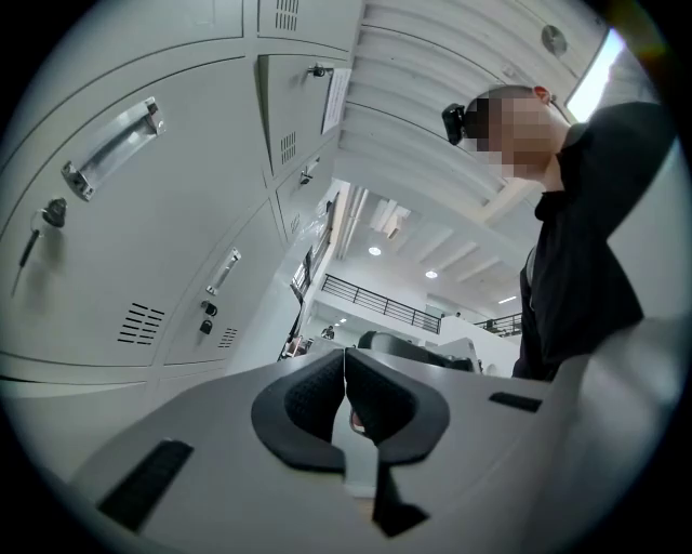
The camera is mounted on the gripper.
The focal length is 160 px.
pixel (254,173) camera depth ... 27 centimetres
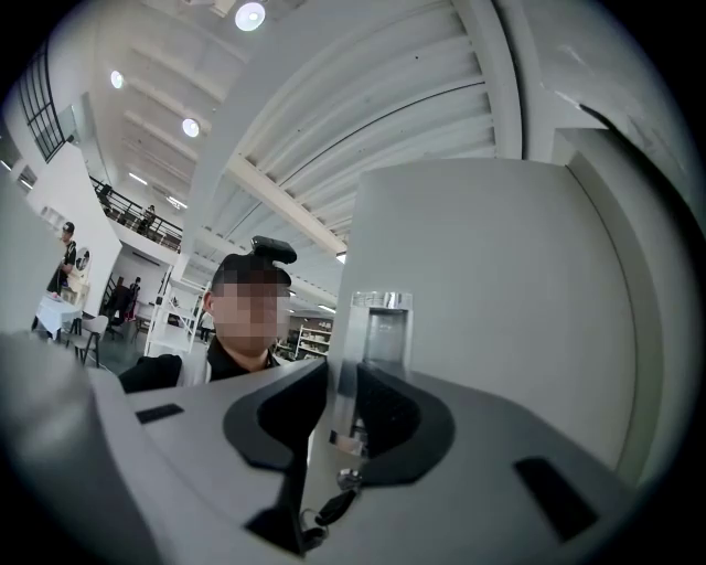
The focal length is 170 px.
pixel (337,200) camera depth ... 158 centimetres
